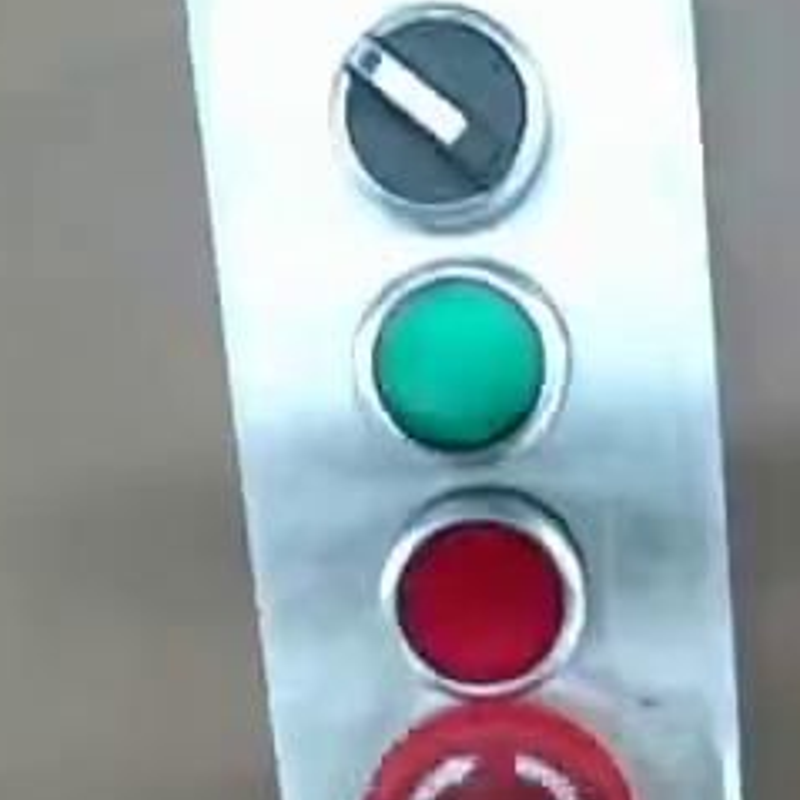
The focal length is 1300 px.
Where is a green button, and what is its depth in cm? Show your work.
Position in the image: (456, 363)
Edges: (458, 279), (458, 450)
Span in pixels = 450 - 279 = 171 px
True span ≈ 2.3 cm
Depth = focal length × true span / span in pixels = 1300 × 2.3 / 171 = 17.5 cm
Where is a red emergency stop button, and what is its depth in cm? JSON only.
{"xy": [493, 758], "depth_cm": 17.6}
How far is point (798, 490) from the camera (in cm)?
25.4
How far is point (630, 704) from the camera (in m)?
0.190
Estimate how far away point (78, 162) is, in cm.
25.2
